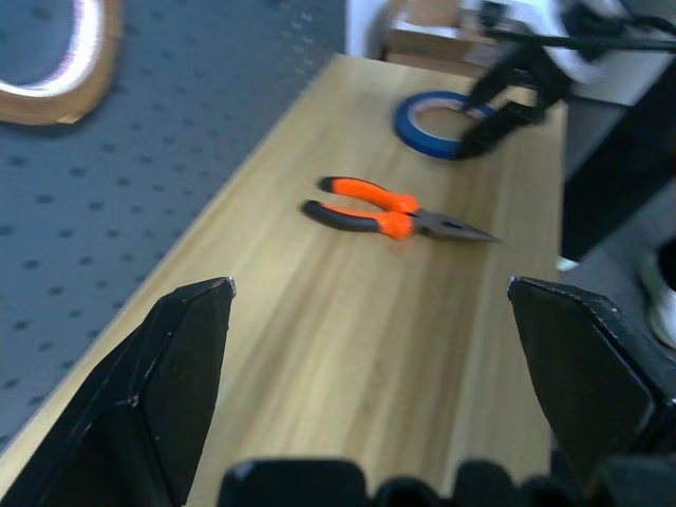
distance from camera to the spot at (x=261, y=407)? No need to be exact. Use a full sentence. The estimated depth of the spot at (x=261, y=407) from the camera is 0.25 m.
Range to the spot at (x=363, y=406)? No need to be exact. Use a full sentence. Measured from the camera, the spot at (x=363, y=406) is 0.25 m away.
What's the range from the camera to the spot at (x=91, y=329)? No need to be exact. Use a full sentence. Looking through the camera, the spot at (x=91, y=329) is about 0.26 m away.
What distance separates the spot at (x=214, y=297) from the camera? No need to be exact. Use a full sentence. Measured from the camera, the spot at (x=214, y=297) is 0.09 m away.
